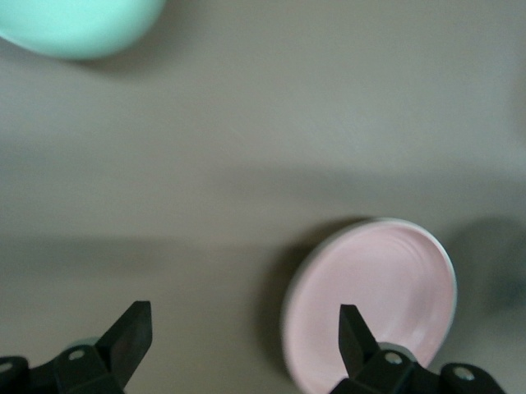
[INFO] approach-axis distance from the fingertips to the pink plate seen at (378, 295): 16.2 cm
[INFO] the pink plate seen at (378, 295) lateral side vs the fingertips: right
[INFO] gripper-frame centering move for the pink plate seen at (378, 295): 12.7 cm right; 5.1 cm down
